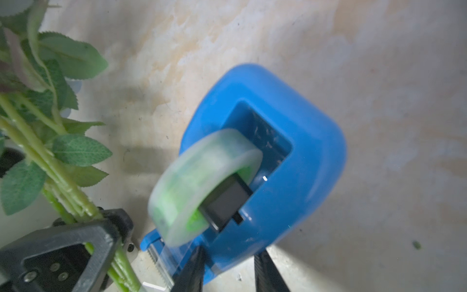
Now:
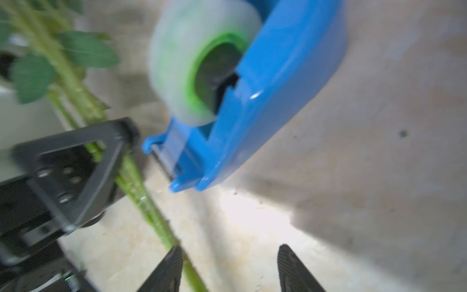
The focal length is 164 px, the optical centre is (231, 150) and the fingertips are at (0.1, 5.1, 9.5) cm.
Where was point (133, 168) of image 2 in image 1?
[123, 263]
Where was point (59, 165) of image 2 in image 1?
[45, 264]
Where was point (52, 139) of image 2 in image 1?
[39, 242]
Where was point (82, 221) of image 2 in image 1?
out of view
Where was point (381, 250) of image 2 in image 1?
out of view
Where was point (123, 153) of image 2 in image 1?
[115, 250]
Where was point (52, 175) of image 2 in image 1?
[37, 279]
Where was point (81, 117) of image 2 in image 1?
[73, 211]
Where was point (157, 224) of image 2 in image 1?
out of view
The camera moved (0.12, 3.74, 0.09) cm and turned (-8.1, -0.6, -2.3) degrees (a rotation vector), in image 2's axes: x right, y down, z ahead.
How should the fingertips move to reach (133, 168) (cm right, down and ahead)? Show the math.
In image 1: (123, 263)
Lens distortion: small, but non-square pixels can throw off triangulation
Estimated depth ~ 11.6 cm
Right of the camera = (x - centre x) * depth / focal length = (133 - 231) * 11.6 / 164 = -6.9 cm
Down from the camera = (y - centre y) * depth / focal length = (168 - 150) * 11.6 / 164 = 1.3 cm
From the fingertips = (right, down, depth) - fingertips = (-6.9, 1.3, 11.6) - (0.1, 5.1, 9.5) = (-7.0, -3.8, 2.1) cm
Between the fingers? no
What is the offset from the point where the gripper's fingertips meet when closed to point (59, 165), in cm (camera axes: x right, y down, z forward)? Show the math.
In image 1: (45, 264)
Lens distortion: small, but non-square pixels can throw off triangulation
Estimated depth ~ 11.7 cm
Right of the camera = (x - centre x) * depth / focal length = (59 - 231) * 11.7 / 164 = -12.3 cm
Down from the camera = (y - centre y) * depth / focal length = (165 - 150) * 11.7 / 164 = 1.1 cm
From the fingertips = (right, down, depth) - fingertips = (-12.3, 1.1, 11.7) - (0.1, 5.1, 9.5) = (-12.4, -4.0, 2.2) cm
Between the fingers? no
